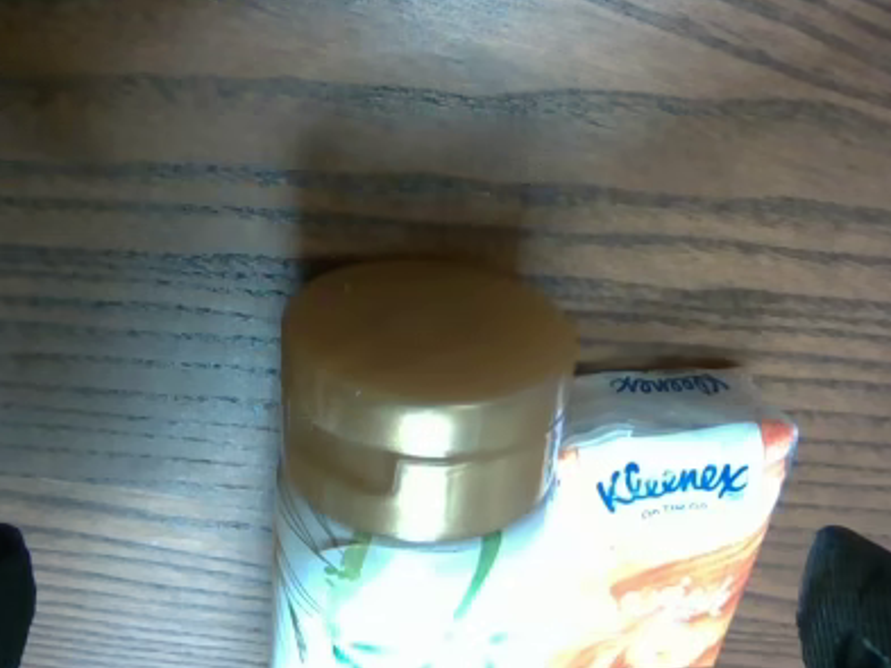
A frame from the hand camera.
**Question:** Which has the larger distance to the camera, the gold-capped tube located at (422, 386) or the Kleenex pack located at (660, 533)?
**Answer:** Kleenex pack

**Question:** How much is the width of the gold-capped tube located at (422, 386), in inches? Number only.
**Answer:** 1.8

